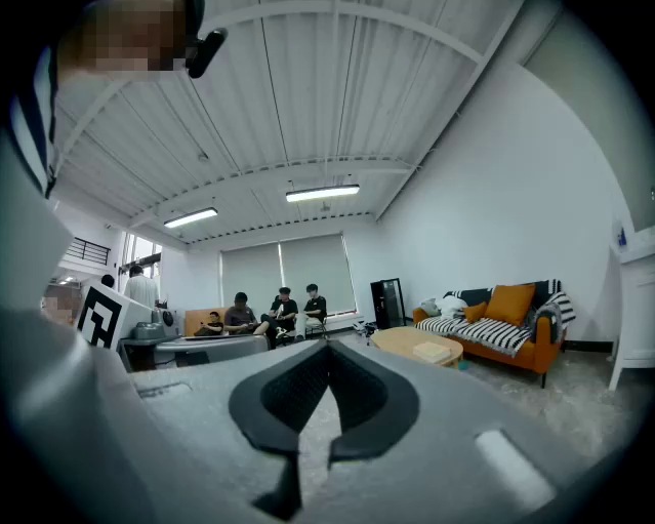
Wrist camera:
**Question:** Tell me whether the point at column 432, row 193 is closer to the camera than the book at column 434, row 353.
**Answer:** No.

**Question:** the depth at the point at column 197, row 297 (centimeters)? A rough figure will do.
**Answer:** It's about 337 centimeters away.

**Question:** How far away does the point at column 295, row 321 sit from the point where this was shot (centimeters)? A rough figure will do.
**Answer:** Around 282 centimeters.

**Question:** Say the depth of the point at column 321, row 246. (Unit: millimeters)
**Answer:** That's 4019 millimeters.

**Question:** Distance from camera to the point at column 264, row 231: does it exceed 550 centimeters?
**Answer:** No.

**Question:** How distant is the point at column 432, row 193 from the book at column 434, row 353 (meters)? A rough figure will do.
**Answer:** Close to 2.30 meters.

